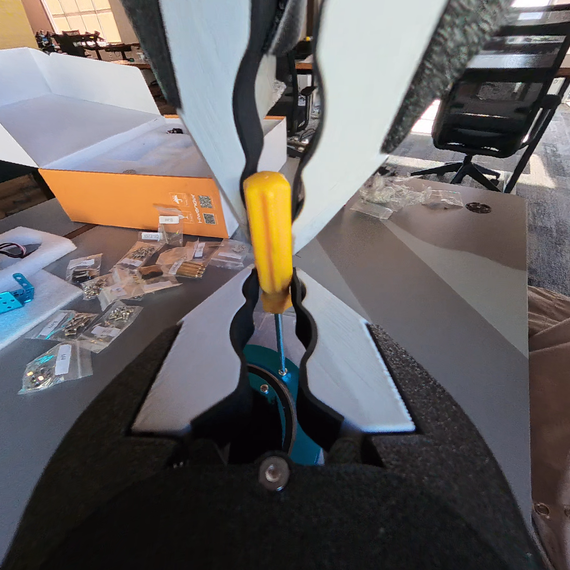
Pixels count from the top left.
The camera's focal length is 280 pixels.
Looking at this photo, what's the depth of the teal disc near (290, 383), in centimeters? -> About 19.6 centimeters
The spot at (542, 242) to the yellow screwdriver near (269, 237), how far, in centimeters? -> About 218.8 centimeters
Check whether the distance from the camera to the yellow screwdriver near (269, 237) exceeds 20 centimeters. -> Nope
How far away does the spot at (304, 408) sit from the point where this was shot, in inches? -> About 2.9 inches
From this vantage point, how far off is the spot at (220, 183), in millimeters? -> About 105 millimeters
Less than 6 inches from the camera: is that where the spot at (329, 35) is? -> Yep
